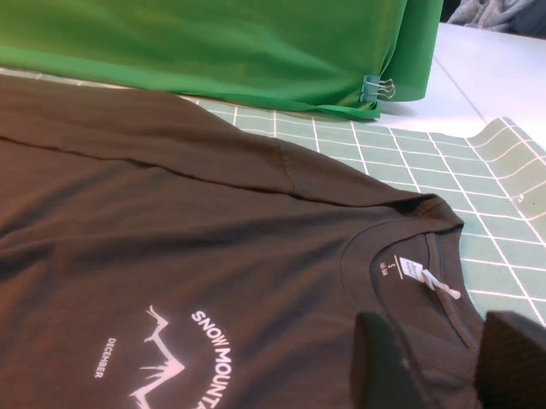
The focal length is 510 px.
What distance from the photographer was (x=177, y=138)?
51.6 cm

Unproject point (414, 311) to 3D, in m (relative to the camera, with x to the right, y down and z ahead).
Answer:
(0.101, 0.077, 0.373)

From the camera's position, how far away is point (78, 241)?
36.4 cm

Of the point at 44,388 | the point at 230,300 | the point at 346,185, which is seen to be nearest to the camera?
the point at 44,388

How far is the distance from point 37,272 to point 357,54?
0.411 meters

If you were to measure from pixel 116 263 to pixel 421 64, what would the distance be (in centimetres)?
40.5

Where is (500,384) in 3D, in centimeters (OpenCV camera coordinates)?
(4.7, 3.7, 10.8)

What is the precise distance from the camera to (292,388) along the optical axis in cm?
29.9

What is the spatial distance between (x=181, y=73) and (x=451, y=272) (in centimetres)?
37.6

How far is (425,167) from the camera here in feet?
1.833

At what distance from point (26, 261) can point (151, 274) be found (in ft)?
0.271

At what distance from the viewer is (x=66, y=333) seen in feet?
0.998

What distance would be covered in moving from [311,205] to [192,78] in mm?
244

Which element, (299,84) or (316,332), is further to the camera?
(299,84)

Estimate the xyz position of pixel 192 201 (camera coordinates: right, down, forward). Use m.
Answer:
(-0.069, -0.002, 0.439)

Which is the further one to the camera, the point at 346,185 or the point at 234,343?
the point at 346,185

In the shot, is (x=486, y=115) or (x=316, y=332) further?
(x=486, y=115)

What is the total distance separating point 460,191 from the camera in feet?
1.732

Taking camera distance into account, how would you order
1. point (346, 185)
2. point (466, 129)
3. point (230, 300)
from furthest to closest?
point (466, 129), point (346, 185), point (230, 300)

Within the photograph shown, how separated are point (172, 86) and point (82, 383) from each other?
0.399 metres

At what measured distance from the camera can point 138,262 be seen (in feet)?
1.200

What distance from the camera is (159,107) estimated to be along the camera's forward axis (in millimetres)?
551

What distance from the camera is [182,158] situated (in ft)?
1.610
